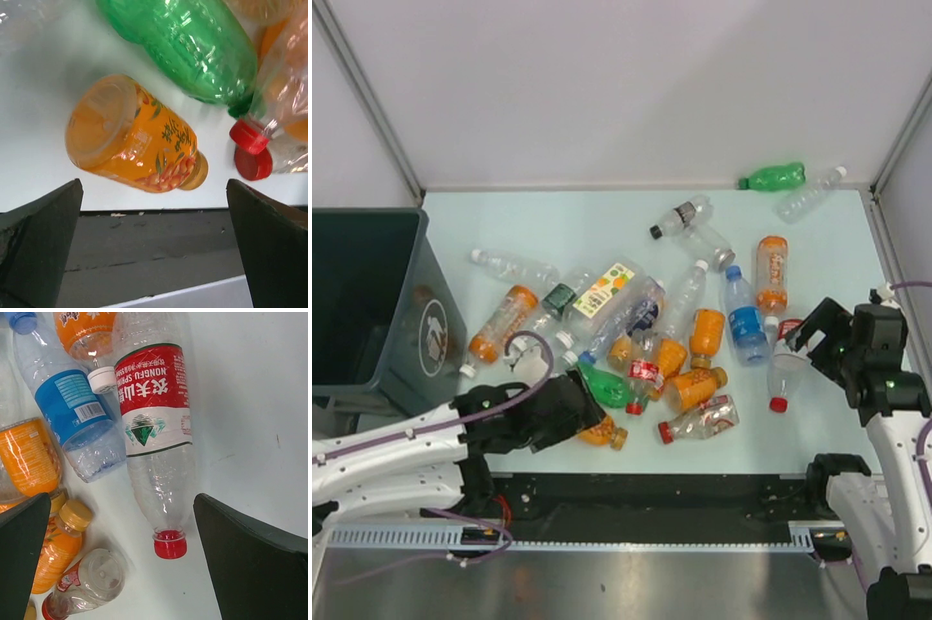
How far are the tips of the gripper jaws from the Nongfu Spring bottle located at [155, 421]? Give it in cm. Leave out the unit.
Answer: 8.2
